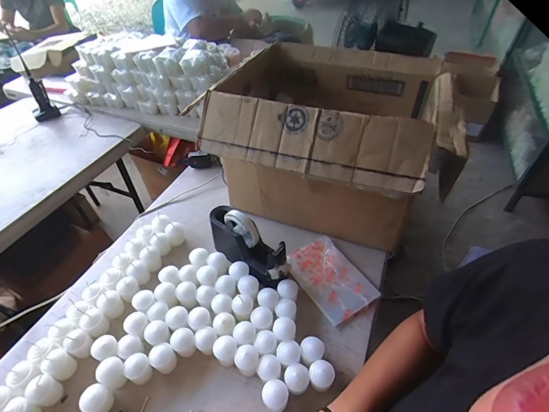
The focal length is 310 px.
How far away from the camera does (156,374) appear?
533 millimetres

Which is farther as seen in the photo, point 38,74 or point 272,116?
point 38,74

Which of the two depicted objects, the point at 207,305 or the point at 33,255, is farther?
the point at 33,255

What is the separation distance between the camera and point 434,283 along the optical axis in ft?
4.675

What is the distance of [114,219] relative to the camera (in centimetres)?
182.9

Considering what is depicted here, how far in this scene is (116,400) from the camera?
0.506 meters

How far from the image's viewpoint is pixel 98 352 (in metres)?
0.510

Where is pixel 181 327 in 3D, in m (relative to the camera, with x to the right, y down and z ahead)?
(-0.162, 0.212, 0.547)

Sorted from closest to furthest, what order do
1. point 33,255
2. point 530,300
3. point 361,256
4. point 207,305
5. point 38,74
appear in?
1. point 530,300
2. point 207,305
3. point 361,256
4. point 33,255
5. point 38,74

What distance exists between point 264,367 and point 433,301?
3.960 feet

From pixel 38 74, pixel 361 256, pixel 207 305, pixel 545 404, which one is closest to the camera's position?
pixel 545 404

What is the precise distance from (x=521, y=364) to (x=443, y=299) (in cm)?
136.7

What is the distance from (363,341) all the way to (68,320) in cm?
52.2

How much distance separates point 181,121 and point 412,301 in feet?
4.072

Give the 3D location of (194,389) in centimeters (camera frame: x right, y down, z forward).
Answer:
(-13.1, 29.9, 51.3)

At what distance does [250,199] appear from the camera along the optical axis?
744mm

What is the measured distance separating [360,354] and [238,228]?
0.314 meters

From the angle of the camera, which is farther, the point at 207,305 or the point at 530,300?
the point at 207,305

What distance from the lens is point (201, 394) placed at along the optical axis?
1.664 feet

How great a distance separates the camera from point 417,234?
1768 mm

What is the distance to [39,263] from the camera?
1127 mm

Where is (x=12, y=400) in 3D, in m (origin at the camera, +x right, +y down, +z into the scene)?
(-0.391, 0.290, 0.469)

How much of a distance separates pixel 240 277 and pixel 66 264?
895 millimetres
